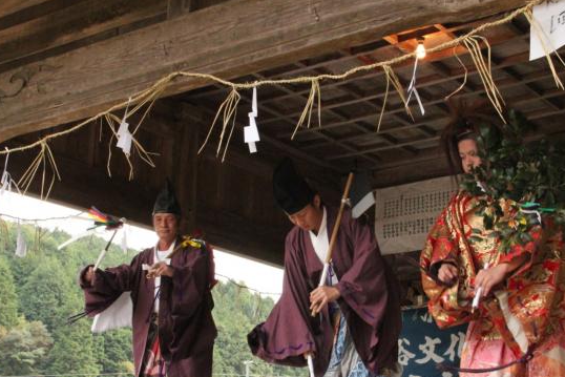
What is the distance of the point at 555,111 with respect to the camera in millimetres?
7929

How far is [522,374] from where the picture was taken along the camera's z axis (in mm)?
4659

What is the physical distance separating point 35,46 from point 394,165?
402cm

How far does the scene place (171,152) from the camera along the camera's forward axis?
26.4 feet

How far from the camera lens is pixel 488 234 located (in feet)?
15.8

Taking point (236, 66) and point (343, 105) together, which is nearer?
point (236, 66)

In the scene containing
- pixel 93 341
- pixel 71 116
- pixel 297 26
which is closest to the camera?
pixel 297 26

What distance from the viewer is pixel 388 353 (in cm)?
502

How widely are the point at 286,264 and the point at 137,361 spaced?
1.26m

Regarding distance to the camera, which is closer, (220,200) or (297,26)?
(297,26)

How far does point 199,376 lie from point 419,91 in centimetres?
312

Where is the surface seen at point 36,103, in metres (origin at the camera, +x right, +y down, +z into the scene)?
(-1.51, -0.52, 5.88)

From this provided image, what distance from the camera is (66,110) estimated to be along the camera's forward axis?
5735 mm

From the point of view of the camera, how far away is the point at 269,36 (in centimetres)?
498

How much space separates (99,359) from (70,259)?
9.15ft

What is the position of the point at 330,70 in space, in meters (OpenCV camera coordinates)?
(0.36, -0.89, 7.27)

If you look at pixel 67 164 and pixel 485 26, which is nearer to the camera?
pixel 485 26

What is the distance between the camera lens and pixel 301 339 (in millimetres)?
5237

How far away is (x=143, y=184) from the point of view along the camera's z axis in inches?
316

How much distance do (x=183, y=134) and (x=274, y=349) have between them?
3091 millimetres

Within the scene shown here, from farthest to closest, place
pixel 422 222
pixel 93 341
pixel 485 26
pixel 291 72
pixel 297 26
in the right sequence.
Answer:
1. pixel 93 341
2. pixel 422 222
3. pixel 291 72
4. pixel 297 26
5. pixel 485 26

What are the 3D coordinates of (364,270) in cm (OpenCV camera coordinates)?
(44, 43, 503)

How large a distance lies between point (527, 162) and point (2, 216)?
3856 millimetres
